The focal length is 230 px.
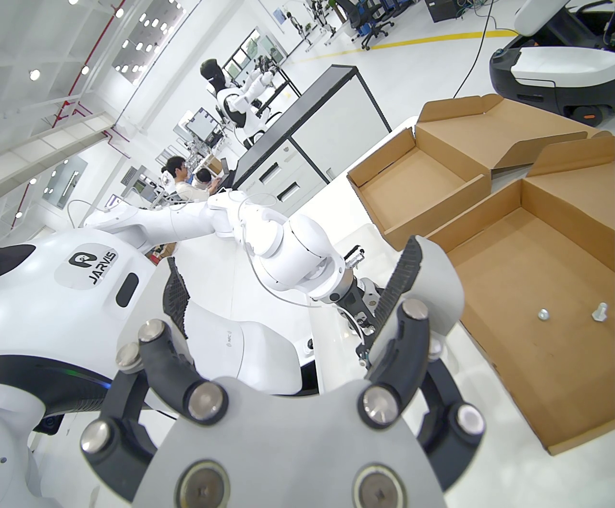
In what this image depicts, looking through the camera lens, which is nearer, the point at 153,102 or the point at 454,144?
the point at 454,144

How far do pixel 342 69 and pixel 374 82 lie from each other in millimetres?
2677

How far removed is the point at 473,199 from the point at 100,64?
23.481 ft

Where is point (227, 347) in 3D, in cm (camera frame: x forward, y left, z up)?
(48.4, 14.4, -21.3)

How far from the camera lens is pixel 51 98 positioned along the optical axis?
14.179 feet

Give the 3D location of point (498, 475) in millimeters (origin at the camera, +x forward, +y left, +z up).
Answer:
(240, -246, -276)

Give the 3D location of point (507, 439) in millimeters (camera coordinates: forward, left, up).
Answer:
(253, -264, -240)

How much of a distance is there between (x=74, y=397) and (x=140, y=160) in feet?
22.253

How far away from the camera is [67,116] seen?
4.954 metres

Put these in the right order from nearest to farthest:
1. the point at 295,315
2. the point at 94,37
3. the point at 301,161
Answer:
the point at 301,161 → the point at 295,315 → the point at 94,37

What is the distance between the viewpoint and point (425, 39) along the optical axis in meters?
2.650

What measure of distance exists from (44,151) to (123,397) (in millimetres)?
6470

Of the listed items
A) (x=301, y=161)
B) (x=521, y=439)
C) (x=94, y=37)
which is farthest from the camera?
(x=94, y=37)

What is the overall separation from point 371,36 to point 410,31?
811mm

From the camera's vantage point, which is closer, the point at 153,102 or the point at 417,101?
the point at 417,101

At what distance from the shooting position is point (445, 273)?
8.0 centimetres

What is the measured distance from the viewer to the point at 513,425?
25.7 centimetres

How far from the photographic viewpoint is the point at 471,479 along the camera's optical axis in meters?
0.254

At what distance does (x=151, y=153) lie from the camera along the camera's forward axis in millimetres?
5564

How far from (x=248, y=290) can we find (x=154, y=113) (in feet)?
16.609

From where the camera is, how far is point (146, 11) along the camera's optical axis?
4.100 m

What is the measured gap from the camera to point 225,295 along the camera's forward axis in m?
2.871

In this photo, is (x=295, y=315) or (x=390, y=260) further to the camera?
(x=295, y=315)
